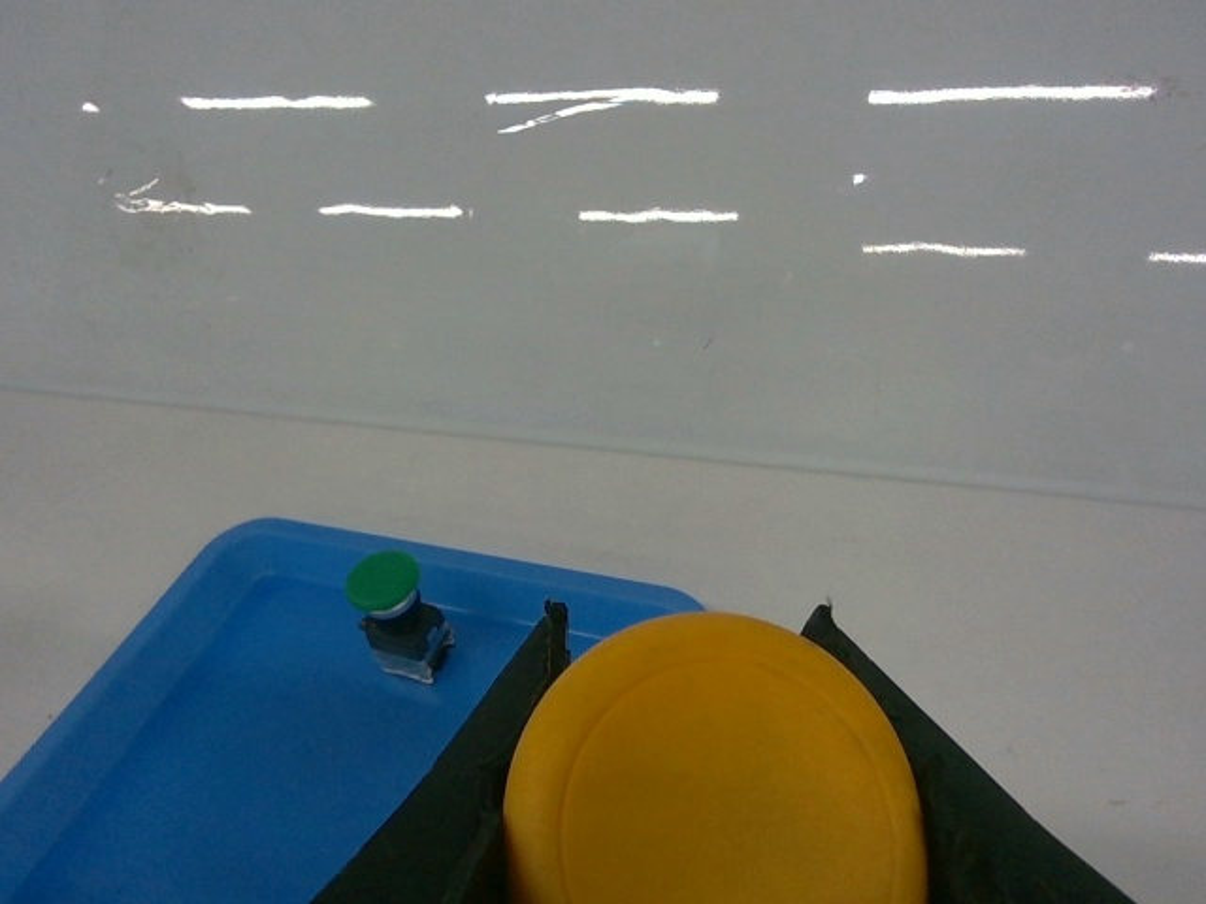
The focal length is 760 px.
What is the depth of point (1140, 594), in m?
0.430
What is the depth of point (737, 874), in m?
0.063
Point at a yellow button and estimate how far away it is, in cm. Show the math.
Location: (717, 773)
Edges: (515, 758), (905, 758)
Size in the image = 905 − 515 = 390 px
True size ≈ 3.7 cm
Distance = focal length × true size / size in the image = 760 × 3.7 / 390 = 7.2 cm
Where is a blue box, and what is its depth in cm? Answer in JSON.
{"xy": [191, 754], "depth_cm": 40.6}
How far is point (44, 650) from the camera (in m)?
0.471
